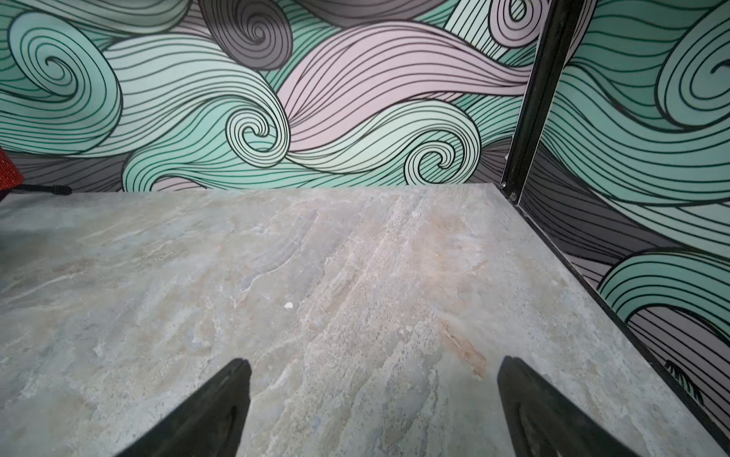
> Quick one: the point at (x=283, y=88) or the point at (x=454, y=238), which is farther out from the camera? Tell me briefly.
I think the point at (x=283, y=88).
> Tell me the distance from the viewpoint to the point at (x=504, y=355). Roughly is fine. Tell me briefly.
The camera is 8 inches from the point at (x=504, y=355).
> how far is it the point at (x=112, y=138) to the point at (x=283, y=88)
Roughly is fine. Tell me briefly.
Approximately 13 inches.
